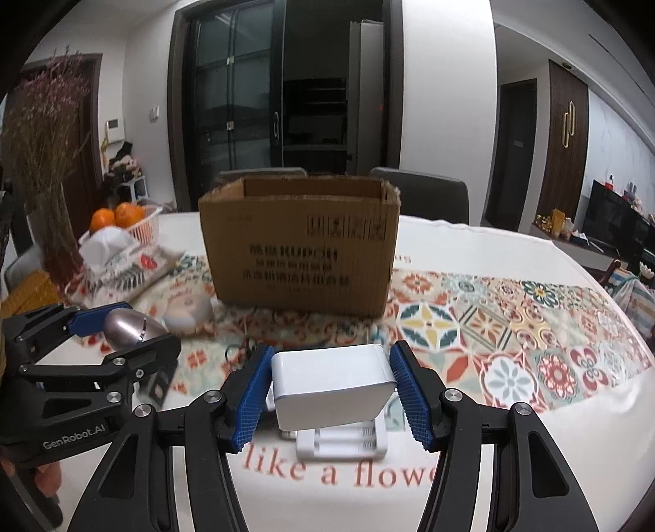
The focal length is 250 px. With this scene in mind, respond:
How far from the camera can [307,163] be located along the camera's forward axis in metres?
3.14

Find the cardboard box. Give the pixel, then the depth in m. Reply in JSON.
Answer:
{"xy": [301, 248], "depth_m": 0.268}

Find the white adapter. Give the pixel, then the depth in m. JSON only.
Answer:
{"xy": [331, 382], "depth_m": 0.093}

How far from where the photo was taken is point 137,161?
4.504 feet

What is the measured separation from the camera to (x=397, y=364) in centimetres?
9.9

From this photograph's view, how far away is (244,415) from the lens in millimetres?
70

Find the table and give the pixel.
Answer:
(570, 436)

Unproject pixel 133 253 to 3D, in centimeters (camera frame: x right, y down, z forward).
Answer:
(-34.5, -4.9, 33.8)

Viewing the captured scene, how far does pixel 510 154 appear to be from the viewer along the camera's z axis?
2344 millimetres

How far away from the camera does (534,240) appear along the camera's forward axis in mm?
593

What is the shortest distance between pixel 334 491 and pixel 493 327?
0.29 metres

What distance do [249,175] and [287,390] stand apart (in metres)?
0.80

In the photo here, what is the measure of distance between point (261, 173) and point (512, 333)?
78.5cm

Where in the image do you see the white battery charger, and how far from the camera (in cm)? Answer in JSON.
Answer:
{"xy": [342, 444], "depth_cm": 17.8}

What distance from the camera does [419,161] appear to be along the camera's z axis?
126.3 centimetres

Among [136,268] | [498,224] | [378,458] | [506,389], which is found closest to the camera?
[378,458]

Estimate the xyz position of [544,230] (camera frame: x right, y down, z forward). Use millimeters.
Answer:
(2071, -500, 1768)

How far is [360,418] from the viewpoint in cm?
11.8

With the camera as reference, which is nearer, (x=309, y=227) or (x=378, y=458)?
(x=378, y=458)

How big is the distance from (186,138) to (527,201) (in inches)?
129.44

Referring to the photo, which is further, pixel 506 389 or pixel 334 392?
pixel 506 389
